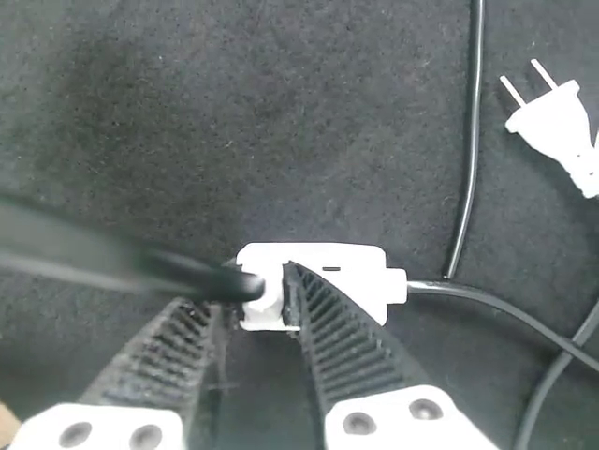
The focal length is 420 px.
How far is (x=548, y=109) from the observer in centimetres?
15.2

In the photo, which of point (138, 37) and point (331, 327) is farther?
point (138, 37)

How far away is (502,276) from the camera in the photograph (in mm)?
157

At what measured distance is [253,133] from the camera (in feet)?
0.545

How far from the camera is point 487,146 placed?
160mm

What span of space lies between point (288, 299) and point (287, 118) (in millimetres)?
78

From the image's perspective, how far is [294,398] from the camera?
0.521 feet

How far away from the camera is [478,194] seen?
0.159m

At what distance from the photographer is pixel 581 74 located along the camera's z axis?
0.159 meters

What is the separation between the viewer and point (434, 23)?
164 millimetres

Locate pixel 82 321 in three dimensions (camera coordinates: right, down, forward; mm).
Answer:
(-82, 40, 167)

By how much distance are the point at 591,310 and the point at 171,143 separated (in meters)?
0.168

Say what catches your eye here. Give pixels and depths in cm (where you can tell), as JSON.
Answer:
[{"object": "black cable", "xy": [489, 299]}, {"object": "black cord", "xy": [112, 262]}, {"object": "loose plug", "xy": [559, 130], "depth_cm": 15.0}, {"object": "white socket", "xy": [328, 270]}, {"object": "small white plug", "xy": [264, 302]}]

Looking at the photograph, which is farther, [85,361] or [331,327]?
[85,361]

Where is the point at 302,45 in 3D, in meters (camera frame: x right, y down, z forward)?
(0.003, -0.068, 0.167)

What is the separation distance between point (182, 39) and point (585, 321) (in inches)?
7.25

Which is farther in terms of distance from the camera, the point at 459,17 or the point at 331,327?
the point at 459,17

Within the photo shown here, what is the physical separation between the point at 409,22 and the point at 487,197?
2.88 inches
